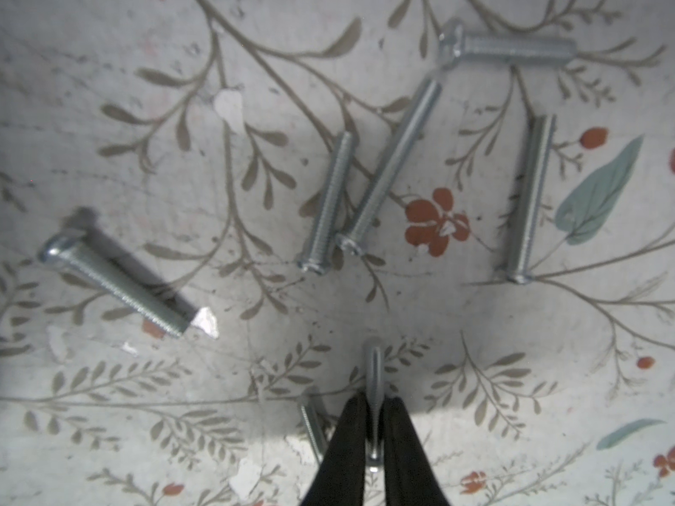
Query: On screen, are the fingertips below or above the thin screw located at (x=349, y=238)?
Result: In the picture, the fingertips are below the thin screw located at (x=349, y=238).
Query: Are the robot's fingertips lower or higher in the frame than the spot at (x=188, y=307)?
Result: In the frame, the robot's fingertips appear lower than the spot at (x=188, y=307).
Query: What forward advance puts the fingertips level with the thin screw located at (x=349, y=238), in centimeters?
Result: Roughly 0.6 cm ahead of the tips.
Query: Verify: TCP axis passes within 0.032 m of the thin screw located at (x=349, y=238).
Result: no
